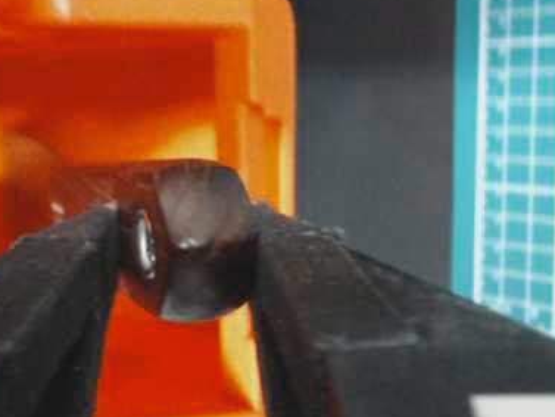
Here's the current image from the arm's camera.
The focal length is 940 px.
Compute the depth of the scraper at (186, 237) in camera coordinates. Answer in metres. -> 0.136 m
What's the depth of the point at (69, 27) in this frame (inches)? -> 7.8 in
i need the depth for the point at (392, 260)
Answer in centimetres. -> 37.6 cm
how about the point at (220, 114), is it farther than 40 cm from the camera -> No
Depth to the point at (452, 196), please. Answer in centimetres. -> 35.6 cm
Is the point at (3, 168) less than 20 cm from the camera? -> No
